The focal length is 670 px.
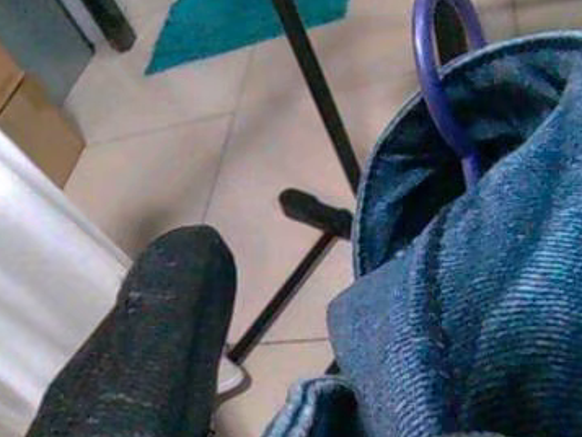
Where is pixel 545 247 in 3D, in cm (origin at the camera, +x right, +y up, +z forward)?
(3.3, -0.4, 8.6)

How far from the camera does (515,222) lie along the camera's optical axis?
9.3 centimetres

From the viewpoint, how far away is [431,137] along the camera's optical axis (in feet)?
0.53

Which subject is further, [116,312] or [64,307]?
[64,307]

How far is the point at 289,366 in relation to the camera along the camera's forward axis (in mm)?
852

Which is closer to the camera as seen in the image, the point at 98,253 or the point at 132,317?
the point at 132,317

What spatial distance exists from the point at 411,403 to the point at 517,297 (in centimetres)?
1.9

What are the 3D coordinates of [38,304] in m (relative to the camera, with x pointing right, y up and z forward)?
(-0.195, -0.066, 0.505)

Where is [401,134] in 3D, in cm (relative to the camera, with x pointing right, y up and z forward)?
(2.7, 2.1, 16.5)

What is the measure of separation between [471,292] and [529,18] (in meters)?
1.15

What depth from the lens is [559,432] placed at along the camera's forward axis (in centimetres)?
7.2

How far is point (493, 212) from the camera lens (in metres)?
0.10

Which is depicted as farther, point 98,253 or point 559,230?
point 98,253

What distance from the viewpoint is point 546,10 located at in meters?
1.11

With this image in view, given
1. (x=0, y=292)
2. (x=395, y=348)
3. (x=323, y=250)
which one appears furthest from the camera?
(x=323, y=250)

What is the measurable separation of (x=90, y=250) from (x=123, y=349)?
54.0 cm

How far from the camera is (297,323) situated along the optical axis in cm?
88.8

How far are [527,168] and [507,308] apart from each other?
2.8 centimetres

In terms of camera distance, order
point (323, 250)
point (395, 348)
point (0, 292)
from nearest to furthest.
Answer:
point (395, 348) < point (0, 292) < point (323, 250)

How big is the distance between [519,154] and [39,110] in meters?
1.30

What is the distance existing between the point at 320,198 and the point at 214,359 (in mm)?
951

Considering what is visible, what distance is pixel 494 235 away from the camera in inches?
3.66

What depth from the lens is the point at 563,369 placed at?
0.247 ft
